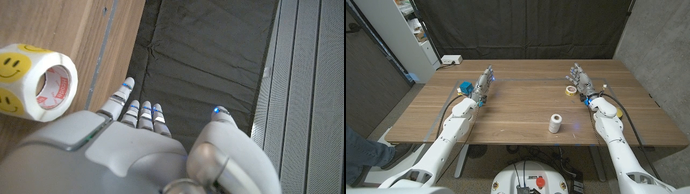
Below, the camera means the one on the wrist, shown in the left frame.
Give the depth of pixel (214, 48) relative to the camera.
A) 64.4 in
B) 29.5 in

B)

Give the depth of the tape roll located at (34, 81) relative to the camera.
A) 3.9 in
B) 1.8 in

A)

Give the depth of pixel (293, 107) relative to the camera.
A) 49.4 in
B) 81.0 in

A)

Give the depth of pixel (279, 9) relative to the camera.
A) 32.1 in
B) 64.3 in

B)

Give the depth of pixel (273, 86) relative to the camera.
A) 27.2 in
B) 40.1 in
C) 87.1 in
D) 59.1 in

D)

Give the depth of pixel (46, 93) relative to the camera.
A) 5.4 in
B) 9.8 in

A)

